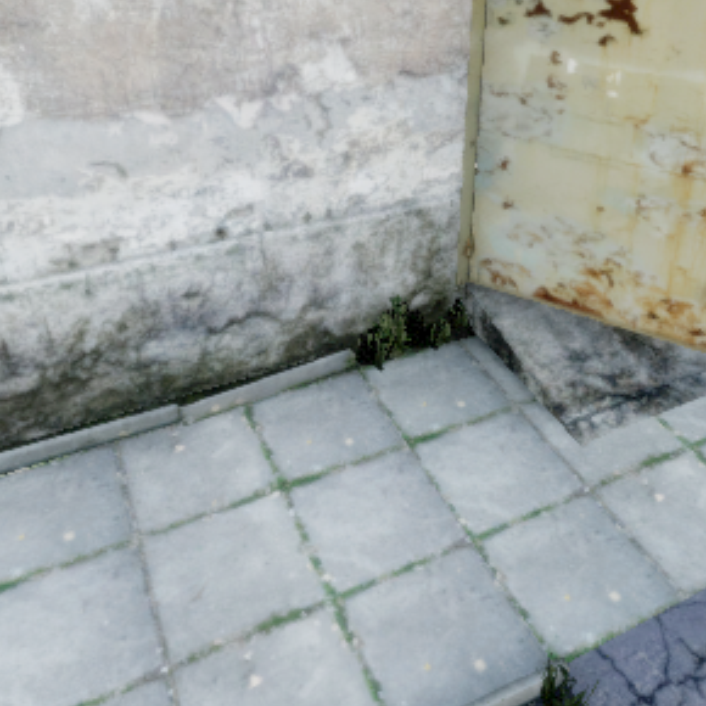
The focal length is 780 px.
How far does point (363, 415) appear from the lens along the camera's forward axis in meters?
6.55

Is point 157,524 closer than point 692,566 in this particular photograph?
No

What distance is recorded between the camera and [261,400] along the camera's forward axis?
6.74m

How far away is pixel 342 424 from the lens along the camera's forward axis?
647 centimetres

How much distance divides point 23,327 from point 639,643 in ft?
15.1

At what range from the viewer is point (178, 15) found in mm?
4986

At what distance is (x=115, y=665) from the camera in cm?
501

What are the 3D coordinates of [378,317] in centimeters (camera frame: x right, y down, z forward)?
(26, -36, 699)

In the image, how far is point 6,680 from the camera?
4.99 m

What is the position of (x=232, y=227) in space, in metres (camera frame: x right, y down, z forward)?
(-0.90, -1.00, 6.06)

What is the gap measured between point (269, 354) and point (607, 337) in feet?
9.92

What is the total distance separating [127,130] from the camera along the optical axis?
210 inches

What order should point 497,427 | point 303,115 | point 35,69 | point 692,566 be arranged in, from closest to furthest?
point 35,69 < point 692,566 < point 303,115 < point 497,427

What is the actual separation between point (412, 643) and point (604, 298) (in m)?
3.24

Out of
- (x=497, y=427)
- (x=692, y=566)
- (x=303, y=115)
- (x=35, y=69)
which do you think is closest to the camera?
(x=35, y=69)

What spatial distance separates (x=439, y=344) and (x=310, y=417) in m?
1.45

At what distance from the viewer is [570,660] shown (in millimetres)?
4835

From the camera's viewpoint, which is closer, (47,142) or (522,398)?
(47,142)

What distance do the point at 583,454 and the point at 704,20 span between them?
3357mm

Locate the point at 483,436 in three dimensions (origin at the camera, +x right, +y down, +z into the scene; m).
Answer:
(1.06, 0.62, 6.30)

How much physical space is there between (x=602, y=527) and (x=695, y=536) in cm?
64

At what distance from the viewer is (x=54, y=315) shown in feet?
19.5

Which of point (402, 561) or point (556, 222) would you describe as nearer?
point (402, 561)
